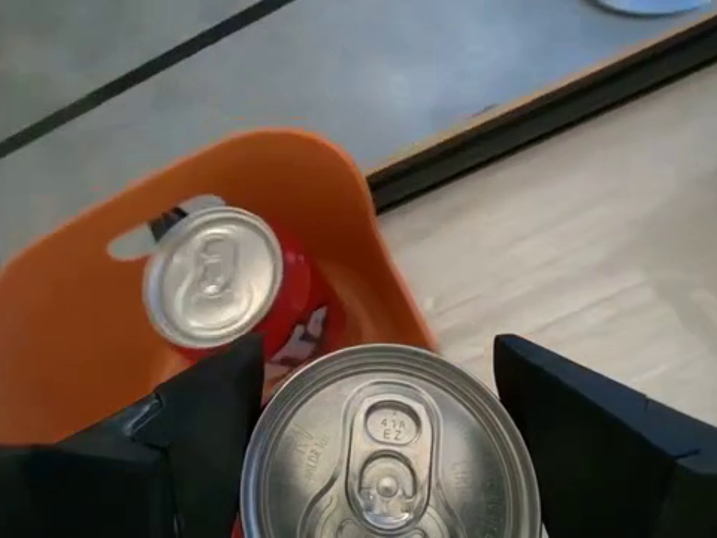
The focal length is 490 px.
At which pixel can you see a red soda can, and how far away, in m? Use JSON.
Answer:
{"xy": [384, 441], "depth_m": 0.088}

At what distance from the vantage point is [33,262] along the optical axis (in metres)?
0.203

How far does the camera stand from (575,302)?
0.901ft

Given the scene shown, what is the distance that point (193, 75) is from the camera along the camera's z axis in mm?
1524

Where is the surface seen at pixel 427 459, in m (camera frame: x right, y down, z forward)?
(0.012, 0.034, 0.086)

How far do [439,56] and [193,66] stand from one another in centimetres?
78.4

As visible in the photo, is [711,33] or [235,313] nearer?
[235,313]

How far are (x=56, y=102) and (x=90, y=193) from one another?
454 mm

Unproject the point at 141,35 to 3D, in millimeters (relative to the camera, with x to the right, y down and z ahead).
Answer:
(-766, -823, 1642)

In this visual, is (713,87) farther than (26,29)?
No

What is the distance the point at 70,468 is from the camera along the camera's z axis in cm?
3.9

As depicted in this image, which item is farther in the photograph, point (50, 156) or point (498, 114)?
point (50, 156)

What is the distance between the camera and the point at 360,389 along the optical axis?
0.304 feet

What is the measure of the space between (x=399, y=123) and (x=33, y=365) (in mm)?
1229

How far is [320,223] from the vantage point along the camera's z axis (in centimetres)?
23.5

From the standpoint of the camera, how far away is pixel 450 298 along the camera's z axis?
0.943 feet

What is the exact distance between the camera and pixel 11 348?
0.629 ft

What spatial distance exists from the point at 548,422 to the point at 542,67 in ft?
4.654
